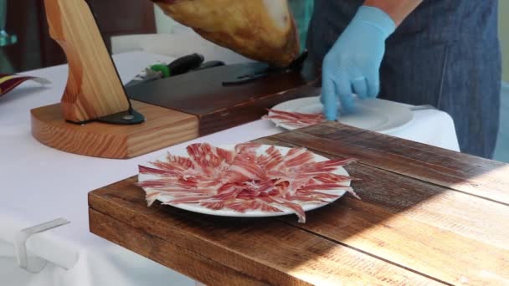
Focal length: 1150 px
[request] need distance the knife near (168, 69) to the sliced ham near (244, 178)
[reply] ~2.6 ft
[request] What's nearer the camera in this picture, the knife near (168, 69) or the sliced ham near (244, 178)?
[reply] the sliced ham
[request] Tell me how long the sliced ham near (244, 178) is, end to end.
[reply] ~0.9 ft
